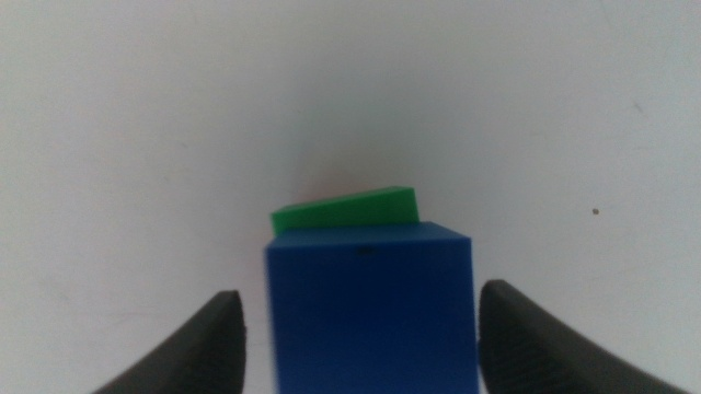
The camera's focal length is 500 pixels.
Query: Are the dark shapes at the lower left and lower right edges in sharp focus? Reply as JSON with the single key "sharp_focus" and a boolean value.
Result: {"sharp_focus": false}
Query: Please tell me how far I should go up or down in the gripper frame to center on the blue cube at x=371, y=317. (in millimeters) A rough figure will do. Format: JSON Count down as positive.
Result: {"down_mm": -5}
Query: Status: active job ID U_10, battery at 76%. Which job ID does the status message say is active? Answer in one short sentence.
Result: The active job ID is U_10.
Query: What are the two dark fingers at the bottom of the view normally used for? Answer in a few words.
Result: gripping and holding objects
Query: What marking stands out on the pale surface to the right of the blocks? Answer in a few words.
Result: a small dark spot
Query: how much to nudge the hand left or right for the blue cube at x=371, y=317
(in millimeters) A rough figure will do. Format: JSON Count left as positive.
Result: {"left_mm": -1}
